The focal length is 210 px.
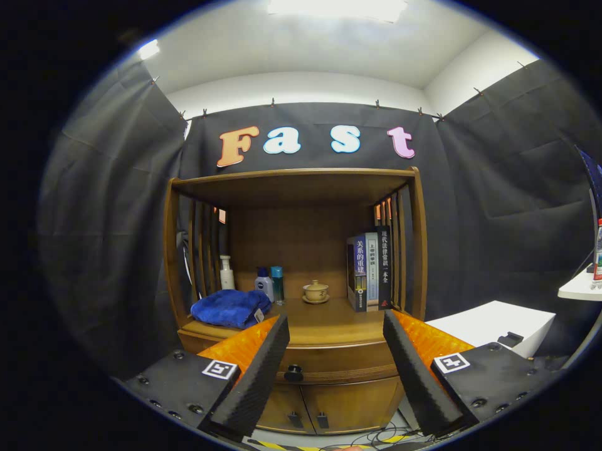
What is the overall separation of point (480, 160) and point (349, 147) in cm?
94.5

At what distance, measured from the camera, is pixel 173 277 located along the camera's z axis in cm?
39.6

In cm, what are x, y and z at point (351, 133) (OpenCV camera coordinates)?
(34.4, -79.0, 134.4)

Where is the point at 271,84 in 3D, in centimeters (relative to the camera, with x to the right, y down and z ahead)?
(-36.8, -159.2, 156.0)

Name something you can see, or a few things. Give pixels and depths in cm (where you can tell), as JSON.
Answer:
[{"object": "white box", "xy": [495, 326], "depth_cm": 35.3}, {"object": "floor", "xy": [328, 441]}, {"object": "white pump bottle", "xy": [227, 273], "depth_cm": 63.9}, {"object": "white shelf", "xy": [592, 289]}, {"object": "countertop", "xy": [328, 319], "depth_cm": 48.4}, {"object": "wooden cabinet", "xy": [297, 250], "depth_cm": 73.6}]

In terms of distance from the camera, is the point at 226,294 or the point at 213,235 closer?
the point at 226,294

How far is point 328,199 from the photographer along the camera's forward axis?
0.63 m

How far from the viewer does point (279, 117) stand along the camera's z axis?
1.40 m

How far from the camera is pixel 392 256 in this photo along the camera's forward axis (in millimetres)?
517

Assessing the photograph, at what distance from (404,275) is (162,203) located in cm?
128.2

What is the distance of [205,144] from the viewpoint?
1.34 m

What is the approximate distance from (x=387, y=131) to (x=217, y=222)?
4.639 feet

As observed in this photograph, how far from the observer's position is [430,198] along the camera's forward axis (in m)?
1.19

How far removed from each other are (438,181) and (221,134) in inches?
65.85

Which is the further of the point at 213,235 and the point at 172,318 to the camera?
the point at 172,318

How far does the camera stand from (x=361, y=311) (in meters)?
0.51

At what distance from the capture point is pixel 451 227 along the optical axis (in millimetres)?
1128

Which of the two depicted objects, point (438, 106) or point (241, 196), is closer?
point (241, 196)
